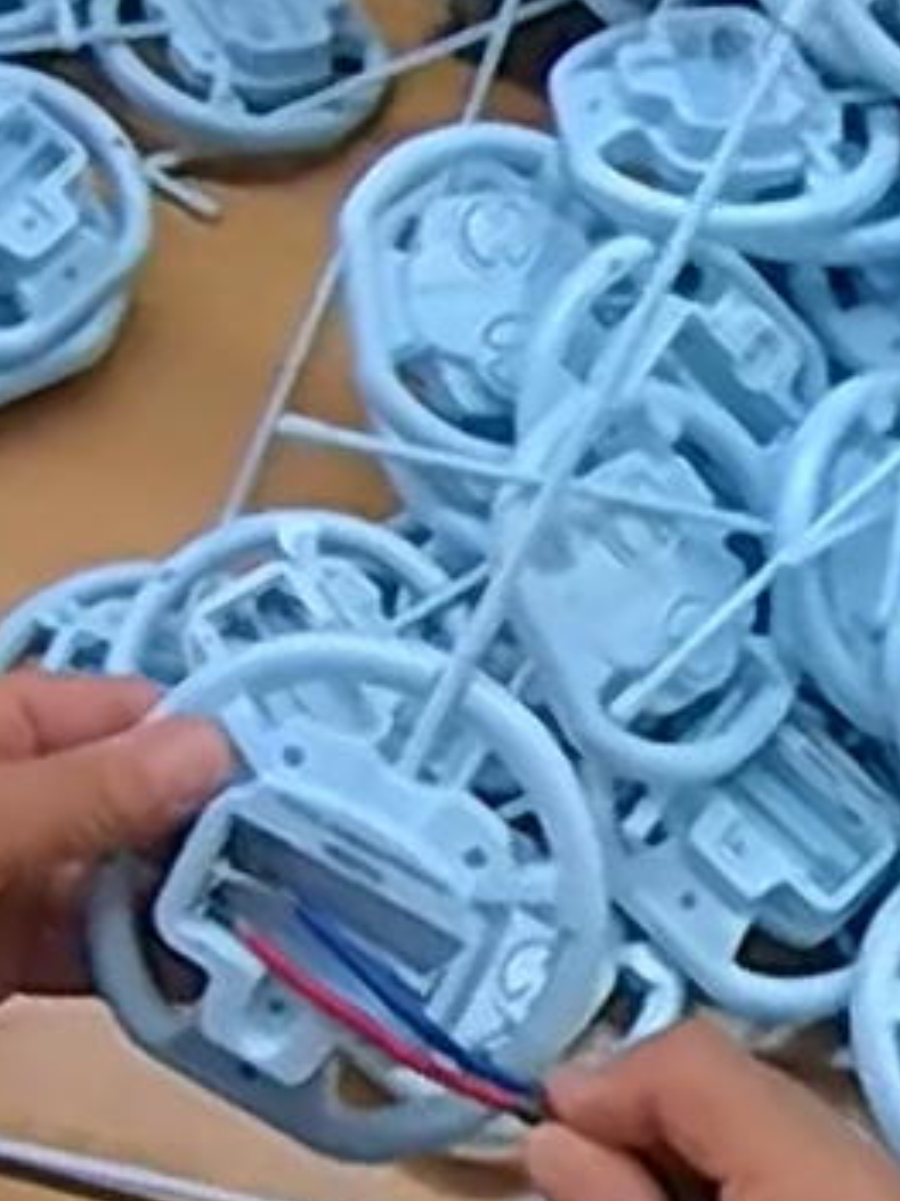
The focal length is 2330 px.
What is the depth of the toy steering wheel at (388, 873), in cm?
46.3
